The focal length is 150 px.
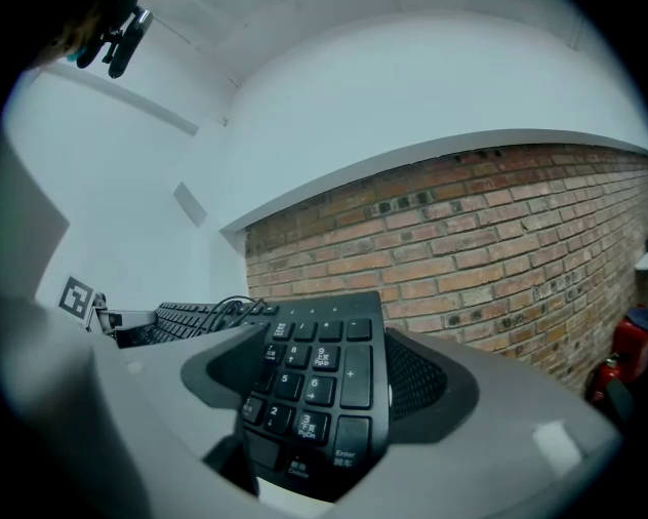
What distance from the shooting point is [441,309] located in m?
0.41

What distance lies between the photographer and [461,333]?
369 mm

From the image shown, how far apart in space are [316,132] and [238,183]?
424 mm

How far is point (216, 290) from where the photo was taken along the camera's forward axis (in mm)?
640

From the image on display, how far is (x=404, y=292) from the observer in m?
0.46

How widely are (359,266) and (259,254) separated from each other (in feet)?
1.63

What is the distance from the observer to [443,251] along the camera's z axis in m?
0.42

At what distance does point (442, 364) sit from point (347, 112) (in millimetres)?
674

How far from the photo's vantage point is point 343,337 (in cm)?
9.3

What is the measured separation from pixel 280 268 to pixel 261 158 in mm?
496

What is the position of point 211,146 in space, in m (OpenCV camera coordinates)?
(-0.686, -0.686, 0.695)

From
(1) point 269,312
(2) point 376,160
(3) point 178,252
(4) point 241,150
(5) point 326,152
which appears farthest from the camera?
(4) point 241,150

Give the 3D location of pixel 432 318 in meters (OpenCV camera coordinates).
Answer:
(0.339, 0.188, 0.418)

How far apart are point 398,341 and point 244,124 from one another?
46.53 inches

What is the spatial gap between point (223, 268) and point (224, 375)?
78.5cm

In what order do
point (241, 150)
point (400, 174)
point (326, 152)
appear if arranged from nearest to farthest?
point (326, 152) → point (400, 174) → point (241, 150)

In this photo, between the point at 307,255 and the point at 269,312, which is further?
the point at 307,255

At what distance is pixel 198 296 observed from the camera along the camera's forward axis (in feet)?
2.09

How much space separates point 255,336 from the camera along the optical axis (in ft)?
0.25

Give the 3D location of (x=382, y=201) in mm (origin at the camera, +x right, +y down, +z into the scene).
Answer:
(210, -206, 515)

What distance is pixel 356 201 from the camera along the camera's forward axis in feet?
1.83

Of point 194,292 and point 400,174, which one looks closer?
point 400,174

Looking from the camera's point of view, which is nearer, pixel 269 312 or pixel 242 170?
pixel 269 312
